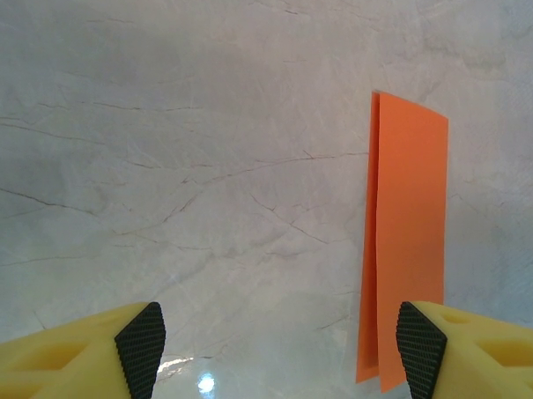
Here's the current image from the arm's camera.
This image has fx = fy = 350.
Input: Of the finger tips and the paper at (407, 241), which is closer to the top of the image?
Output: The paper at (407, 241).
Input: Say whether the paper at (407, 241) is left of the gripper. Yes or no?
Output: No.
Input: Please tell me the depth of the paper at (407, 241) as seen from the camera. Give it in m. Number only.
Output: 0.253
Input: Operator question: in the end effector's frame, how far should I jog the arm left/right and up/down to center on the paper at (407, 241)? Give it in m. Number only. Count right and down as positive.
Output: [0.095, 0.073]
